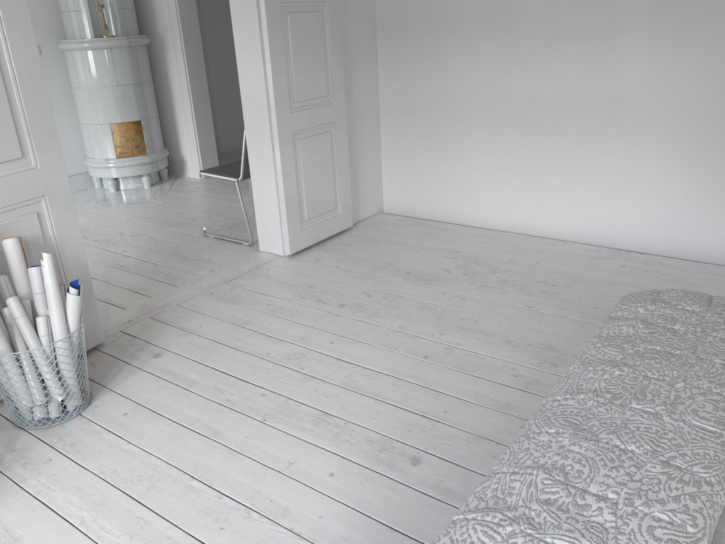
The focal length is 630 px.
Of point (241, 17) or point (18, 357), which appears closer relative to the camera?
point (18, 357)

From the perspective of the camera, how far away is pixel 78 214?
5.19 m

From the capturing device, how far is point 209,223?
15.6 feet

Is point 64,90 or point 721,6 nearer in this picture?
point 721,6

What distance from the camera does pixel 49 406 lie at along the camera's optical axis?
7.94 ft

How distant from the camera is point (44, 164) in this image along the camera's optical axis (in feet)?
8.52

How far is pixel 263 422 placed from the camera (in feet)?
7.75

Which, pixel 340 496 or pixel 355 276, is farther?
pixel 355 276

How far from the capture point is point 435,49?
13.6 ft

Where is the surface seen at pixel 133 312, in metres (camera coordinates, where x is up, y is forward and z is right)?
(-0.23, 3.32, -1.21)

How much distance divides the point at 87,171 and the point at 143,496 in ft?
15.6

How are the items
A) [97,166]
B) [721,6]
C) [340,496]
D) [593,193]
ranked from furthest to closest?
[97,166]
[593,193]
[721,6]
[340,496]

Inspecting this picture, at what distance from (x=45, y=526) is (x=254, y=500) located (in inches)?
24.9

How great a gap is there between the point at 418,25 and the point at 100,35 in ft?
9.77

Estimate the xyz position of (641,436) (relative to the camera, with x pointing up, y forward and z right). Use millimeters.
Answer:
(-322, 1211, 537)

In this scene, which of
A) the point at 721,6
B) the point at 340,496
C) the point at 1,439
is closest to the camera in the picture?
the point at 340,496

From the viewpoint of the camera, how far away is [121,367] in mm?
2802

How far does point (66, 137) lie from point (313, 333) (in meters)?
4.07

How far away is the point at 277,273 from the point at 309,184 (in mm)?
640

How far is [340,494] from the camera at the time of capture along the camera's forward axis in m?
1.98

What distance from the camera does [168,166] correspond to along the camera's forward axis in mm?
6411

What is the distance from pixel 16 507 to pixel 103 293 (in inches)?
69.4

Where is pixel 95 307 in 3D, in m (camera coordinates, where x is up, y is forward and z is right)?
(-0.18, 2.92, -1.24)
